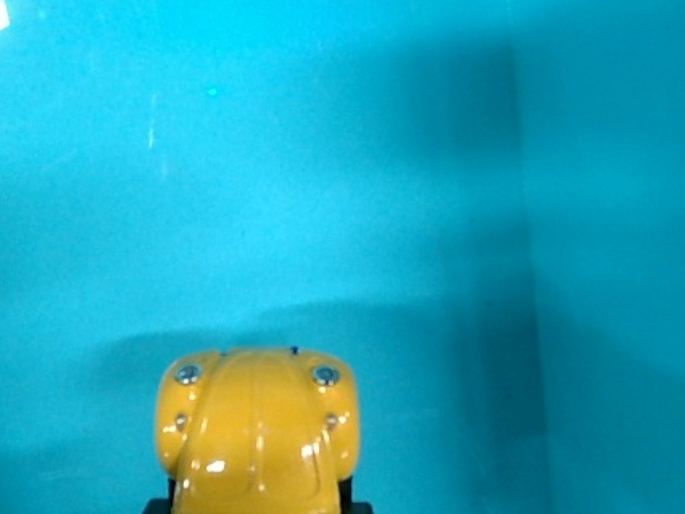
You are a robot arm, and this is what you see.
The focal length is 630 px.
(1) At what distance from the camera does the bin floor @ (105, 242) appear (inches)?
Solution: Estimated at 6.8 inches.
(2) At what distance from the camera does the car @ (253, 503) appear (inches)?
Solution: Estimated at 5.0 inches.
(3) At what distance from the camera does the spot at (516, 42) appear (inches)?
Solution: Estimated at 6.9 inches.
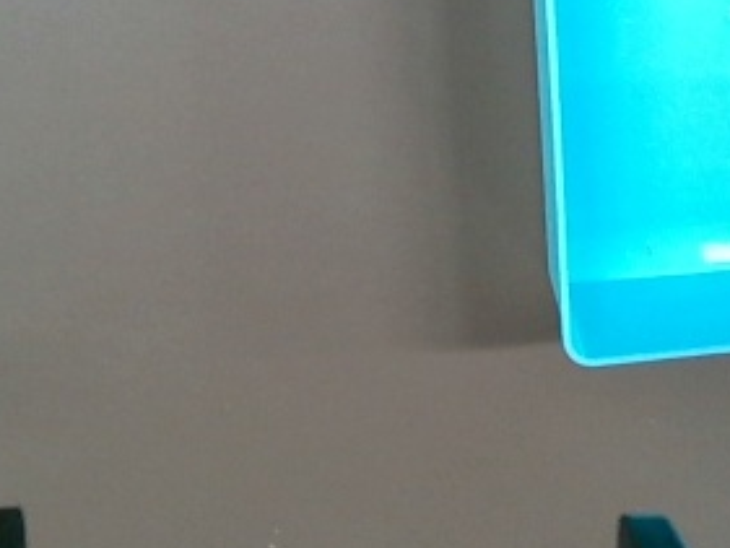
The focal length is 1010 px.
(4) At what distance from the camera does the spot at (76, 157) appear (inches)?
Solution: Estimated at 22.8 inches.
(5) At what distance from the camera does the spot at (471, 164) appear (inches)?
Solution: Estimated at 22.7 inches.
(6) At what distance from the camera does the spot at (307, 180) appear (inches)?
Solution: Estimated at 22.8 inches.
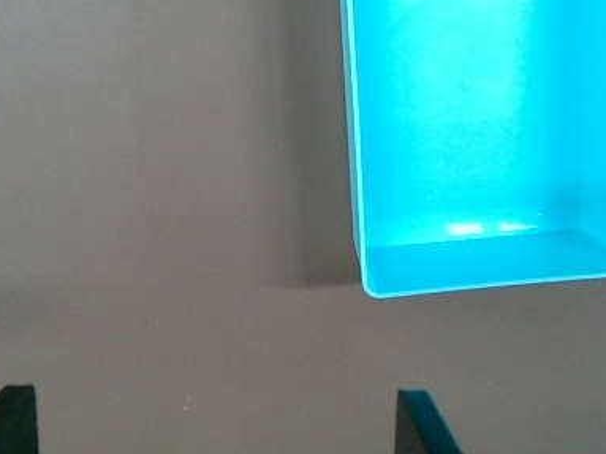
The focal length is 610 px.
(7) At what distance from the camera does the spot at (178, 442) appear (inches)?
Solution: Estimated at 25.4 inches.
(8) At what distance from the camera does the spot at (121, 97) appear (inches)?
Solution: Estimated at 21.5 inches.
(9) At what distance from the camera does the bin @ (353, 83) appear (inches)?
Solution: Estimated at 19.2 inches.
